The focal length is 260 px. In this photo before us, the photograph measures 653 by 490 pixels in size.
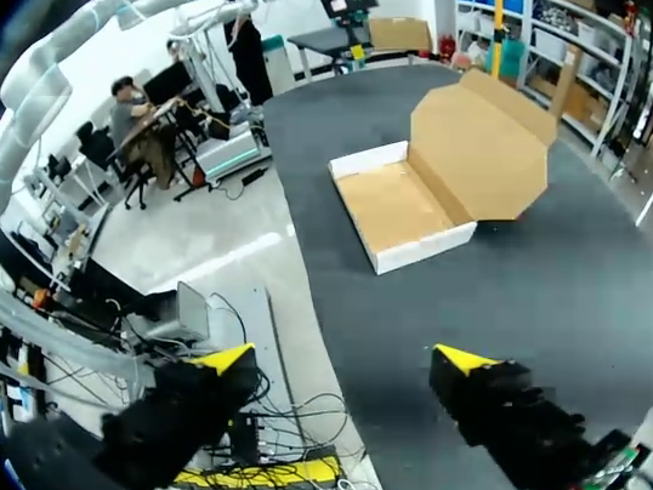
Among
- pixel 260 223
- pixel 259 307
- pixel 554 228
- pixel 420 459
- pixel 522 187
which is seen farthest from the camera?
pixel 260 223

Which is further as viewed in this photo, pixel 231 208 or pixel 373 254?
pixel 231 208

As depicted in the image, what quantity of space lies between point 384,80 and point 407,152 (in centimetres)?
45.0

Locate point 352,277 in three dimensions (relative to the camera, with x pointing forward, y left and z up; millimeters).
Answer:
(328, -34, -42)

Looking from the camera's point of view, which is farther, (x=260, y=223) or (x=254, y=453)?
(x=260, y=223)

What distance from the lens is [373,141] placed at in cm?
48.5

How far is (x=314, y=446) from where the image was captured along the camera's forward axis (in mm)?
740

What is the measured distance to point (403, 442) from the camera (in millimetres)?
203

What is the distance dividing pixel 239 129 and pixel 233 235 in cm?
78.3

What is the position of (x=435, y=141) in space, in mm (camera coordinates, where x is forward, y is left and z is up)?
(350, -168, 165)

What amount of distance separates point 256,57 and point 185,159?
1271 mm

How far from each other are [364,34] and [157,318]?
1.993 meters

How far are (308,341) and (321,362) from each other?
0.353 feet

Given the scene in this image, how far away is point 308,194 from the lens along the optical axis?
430mm

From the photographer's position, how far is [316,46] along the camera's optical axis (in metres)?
1.193

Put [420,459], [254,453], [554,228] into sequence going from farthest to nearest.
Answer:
1. [254,453]
2. [554,228]
3. [420,459]

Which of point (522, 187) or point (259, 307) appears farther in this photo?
point (259, 307)

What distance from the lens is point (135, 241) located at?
1750mm

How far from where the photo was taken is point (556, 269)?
25.9 centimetres

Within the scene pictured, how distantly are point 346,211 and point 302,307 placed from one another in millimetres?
827

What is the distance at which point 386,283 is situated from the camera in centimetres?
31.3

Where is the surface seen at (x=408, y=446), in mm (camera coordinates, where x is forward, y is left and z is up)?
(199, -85, -217)

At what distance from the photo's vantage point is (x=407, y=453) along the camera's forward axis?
0.195m
